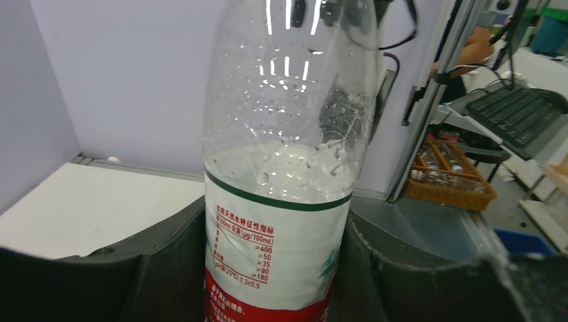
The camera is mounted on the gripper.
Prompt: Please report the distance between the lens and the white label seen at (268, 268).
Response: Approximately 8.4 cm

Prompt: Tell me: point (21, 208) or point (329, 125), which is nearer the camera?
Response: Point (329, 125)

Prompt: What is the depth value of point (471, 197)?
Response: Approximately 89.6 cm

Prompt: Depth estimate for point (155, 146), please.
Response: Approximately 93.4 cm

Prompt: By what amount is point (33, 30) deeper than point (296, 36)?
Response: Approximately 65.5 cm

